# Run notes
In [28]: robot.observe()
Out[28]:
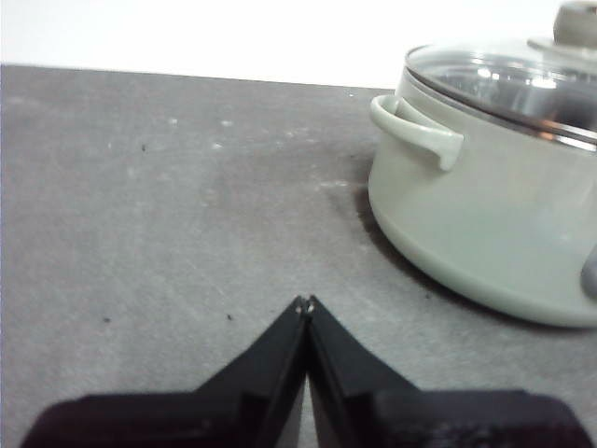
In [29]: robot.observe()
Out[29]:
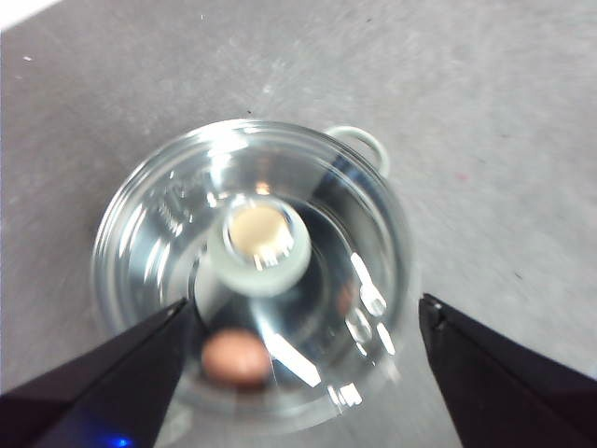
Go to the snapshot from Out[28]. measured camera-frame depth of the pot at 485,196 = 10 inches
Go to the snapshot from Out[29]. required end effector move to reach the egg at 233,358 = 2 inches left; 6 inches down; 6 inches forward
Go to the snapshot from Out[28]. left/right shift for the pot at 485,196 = 4 inches right
